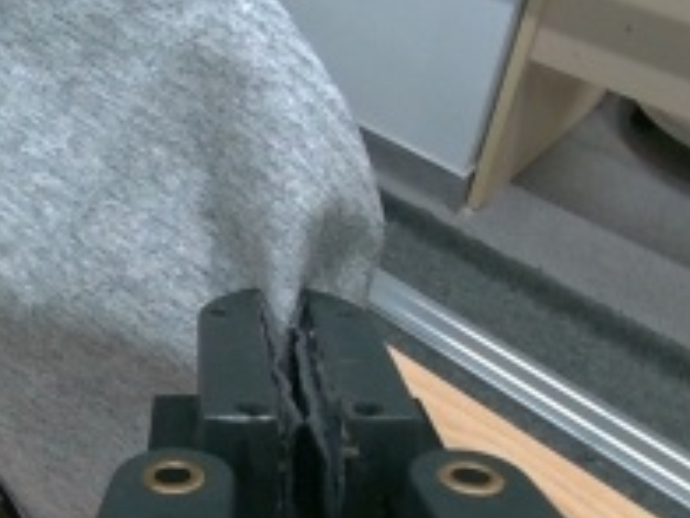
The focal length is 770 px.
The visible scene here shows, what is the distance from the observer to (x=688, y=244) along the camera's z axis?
1557 millimetres

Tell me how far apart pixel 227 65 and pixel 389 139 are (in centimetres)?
148.0

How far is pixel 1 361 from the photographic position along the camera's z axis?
14.3cm

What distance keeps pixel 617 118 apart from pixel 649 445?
0.932 metres

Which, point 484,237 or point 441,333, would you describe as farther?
point 484,237

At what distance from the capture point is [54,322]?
12.8 centimetres

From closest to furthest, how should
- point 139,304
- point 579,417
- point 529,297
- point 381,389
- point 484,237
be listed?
point 381,389 → point 139,304 → point 579,417 → point 529,297 → point 484,237

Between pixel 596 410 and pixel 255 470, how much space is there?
1.211 meters

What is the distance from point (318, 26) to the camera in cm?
154.4

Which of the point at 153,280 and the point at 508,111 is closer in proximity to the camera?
the point at 153,280

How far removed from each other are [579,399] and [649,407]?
112 millimetres

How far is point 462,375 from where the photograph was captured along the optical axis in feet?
4.088

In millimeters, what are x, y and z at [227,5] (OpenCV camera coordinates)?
(-20, -42, 129)

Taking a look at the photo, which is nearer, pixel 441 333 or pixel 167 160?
pixel 167 160

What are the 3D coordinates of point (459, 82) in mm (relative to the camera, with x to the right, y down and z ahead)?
(195, -310, 1433)

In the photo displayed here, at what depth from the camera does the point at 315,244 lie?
11.7 centimetres

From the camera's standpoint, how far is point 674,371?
4.287ft

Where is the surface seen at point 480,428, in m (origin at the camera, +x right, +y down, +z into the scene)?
(0.071, 0.091, 0.423)

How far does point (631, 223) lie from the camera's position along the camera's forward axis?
5.212 feet

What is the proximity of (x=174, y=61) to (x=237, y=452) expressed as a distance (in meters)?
0.080

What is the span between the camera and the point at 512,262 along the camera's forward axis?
4.802 ft

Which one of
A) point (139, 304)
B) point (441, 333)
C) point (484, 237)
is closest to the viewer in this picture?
point (139, 304)

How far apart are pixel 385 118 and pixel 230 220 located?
1470 mm
